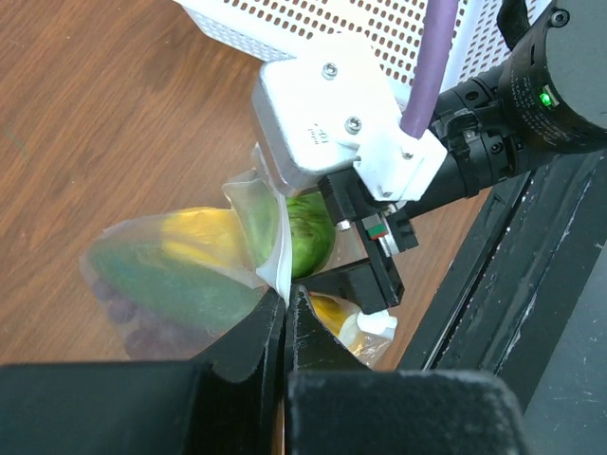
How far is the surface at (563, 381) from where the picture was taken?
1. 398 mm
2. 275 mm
1
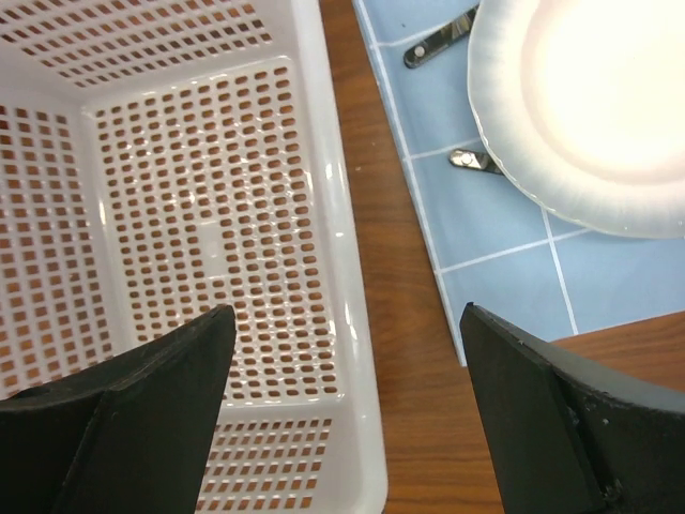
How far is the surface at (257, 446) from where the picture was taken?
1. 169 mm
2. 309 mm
2
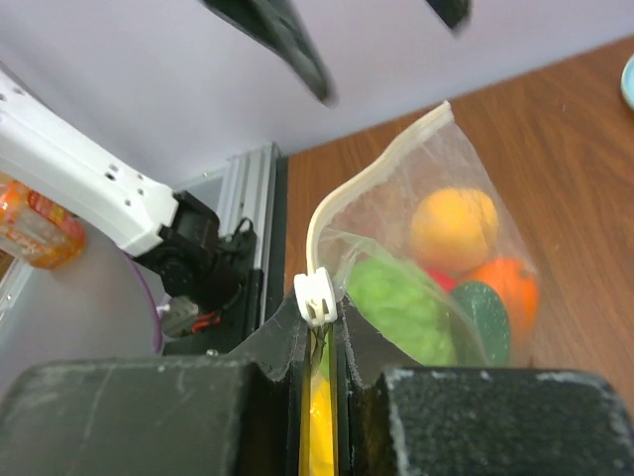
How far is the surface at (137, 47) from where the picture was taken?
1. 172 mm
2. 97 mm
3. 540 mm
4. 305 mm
3
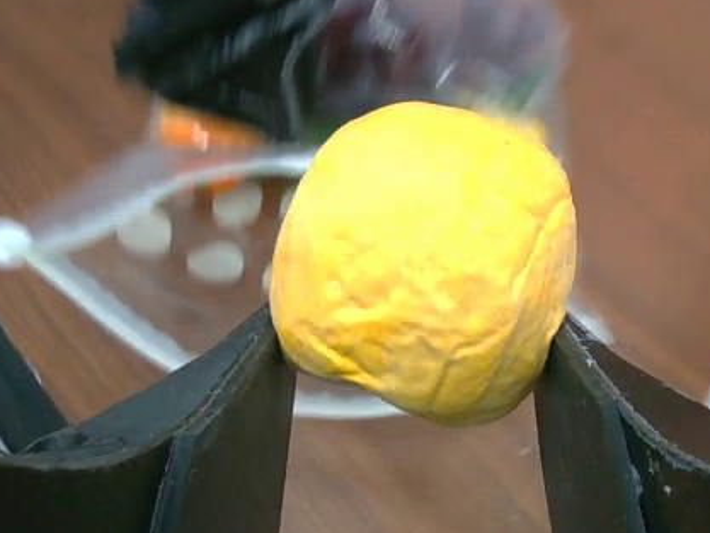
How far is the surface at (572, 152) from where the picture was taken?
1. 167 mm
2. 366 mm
2
